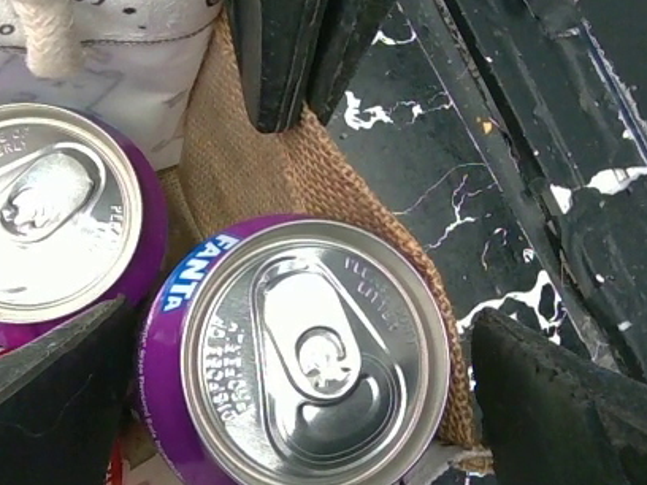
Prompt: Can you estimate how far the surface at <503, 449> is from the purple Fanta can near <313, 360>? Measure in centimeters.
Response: 4.7

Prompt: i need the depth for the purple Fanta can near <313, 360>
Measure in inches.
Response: 4.4

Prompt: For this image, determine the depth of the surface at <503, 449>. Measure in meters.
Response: 0.128

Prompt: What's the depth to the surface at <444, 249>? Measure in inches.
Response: 11.7

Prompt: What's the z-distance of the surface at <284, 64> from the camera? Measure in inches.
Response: 4.6

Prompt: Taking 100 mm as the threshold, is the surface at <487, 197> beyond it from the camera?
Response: yes

